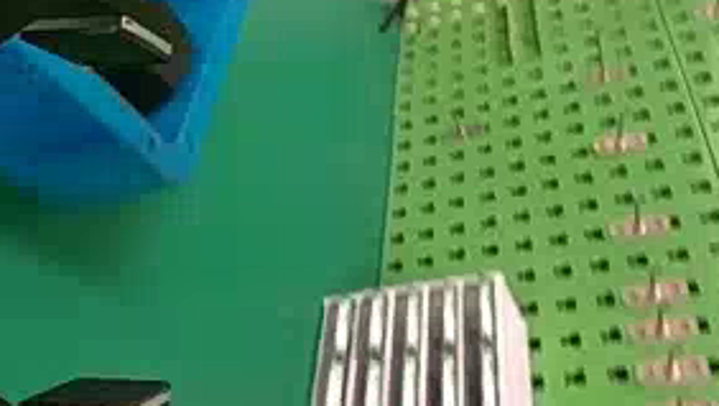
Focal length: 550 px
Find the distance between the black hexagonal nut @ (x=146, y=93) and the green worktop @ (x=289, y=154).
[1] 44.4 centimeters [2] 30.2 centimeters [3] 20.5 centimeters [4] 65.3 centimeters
2
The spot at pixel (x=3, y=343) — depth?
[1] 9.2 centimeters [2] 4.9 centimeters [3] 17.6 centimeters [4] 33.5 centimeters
4
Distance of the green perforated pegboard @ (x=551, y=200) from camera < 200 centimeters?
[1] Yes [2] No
1
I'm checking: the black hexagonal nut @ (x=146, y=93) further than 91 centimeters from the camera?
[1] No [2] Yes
1
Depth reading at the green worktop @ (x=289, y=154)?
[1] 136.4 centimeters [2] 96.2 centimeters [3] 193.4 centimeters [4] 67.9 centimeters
4
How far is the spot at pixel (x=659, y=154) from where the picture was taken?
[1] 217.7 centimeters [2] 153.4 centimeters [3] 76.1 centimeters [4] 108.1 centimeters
3
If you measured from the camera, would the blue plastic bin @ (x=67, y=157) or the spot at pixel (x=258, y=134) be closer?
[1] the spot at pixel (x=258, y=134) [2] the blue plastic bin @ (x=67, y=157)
2
